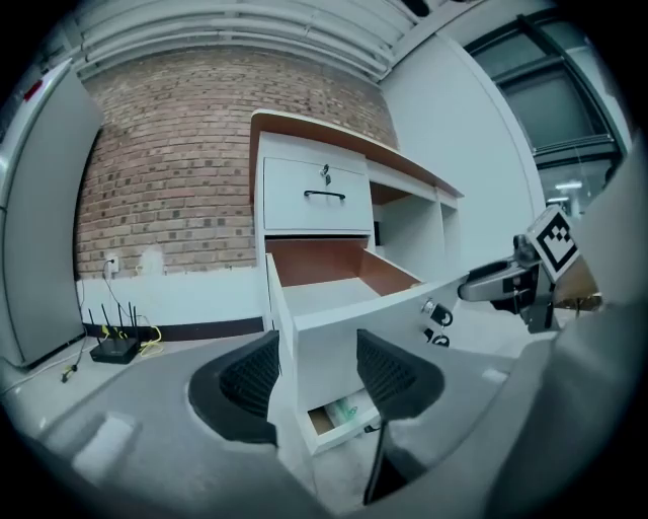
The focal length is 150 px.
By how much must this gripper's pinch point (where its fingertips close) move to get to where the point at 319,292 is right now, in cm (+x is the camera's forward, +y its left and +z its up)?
(28.8, 0.8, -4.3)

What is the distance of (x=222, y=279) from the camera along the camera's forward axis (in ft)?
2.366

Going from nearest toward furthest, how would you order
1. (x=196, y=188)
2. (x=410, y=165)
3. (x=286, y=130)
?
1. (x=286, y=130)
2. (x=410, y=165)
3. (x=196, y=188)

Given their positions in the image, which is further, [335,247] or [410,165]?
[410,165]

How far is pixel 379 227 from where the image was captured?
104.9 cm

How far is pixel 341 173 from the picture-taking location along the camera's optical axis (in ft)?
1.301

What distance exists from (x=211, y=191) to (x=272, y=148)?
62.2 cm

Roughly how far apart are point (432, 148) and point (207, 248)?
1927 mm

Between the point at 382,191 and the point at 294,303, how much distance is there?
651mm

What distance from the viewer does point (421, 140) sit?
1115 millimetres

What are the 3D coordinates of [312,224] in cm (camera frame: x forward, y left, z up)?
(35.9, 1.7, 7.5)

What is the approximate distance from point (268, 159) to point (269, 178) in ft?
0.169

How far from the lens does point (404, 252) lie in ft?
2.888

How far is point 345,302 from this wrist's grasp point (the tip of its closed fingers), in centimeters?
27.0

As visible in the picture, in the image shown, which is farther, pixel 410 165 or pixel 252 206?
pixel 252 206

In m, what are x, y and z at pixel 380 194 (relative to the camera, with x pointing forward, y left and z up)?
(0.736, -0.318, 0.325)

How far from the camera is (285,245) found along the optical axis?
0.355 meters

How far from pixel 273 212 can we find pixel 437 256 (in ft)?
2.669

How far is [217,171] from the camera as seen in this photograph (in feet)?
2.315

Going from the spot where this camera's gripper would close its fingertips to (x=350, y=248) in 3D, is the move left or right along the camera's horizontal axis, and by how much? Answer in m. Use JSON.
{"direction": "right", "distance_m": 0.083}

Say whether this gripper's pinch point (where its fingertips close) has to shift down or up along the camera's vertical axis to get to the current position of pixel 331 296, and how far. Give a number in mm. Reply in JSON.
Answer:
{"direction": "down", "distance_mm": 52}

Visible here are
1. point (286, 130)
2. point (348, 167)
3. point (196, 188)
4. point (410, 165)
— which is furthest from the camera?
point (196, 188)

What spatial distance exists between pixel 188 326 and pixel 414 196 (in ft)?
4.648

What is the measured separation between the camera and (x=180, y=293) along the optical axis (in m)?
0.615

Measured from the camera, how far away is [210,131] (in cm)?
66.0

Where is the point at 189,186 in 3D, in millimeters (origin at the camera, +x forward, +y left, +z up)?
(646, 712, 386)

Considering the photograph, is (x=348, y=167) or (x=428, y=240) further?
(x=428, y=240)
